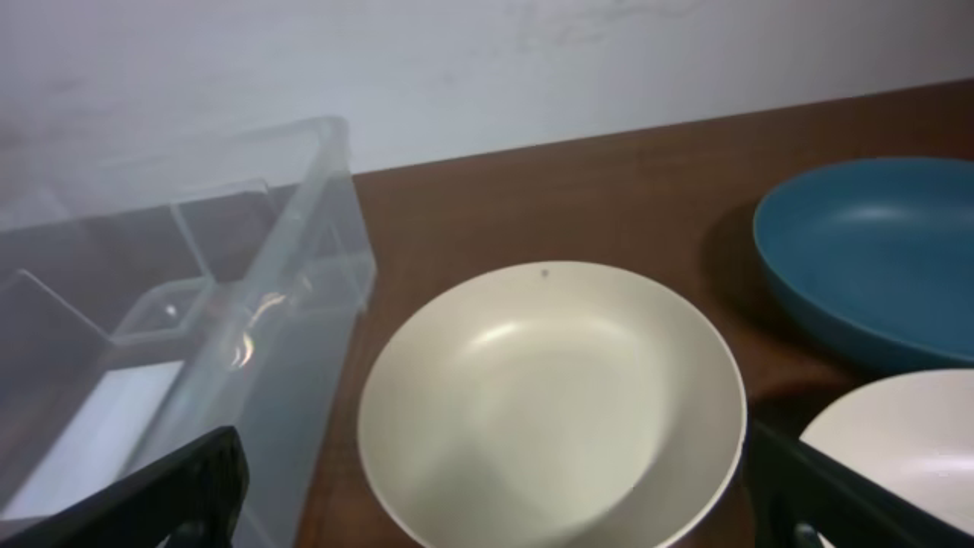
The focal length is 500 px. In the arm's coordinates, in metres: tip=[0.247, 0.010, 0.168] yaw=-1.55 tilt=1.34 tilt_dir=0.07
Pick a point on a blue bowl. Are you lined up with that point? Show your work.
Blue bowl: at (863, 227)
Where the gripper would land if lowered vertically: below the image
Offset right in the image ≈ 0.261 m
Offset up in the image ≈ 0.265 m
Image right, in the arm's axes = (cos(yaw), sin(yaw)) = (cos(-1.55), sin(-1.55)) = (0.021, -1.000)
Image up, in the arm's axes = (-sin(yaw), cos(yaw)) = (1.000, 0.021)
Move = offset right * image right + offset up * image up = 0.261 * (0.021, -1.000) + 0.265 * (1.000, 0.021) = (0.270, -0.255) m
Target = tip + move = (0.247, 0.010) + (0.270, -0.255) = (0.517, -0.245) m
Distance to move = sqrt(0.270^2 + (-0.255)^2) = 0.371 m
Lined up (within 0.02 m)? 0.371 >= 0.02, so no
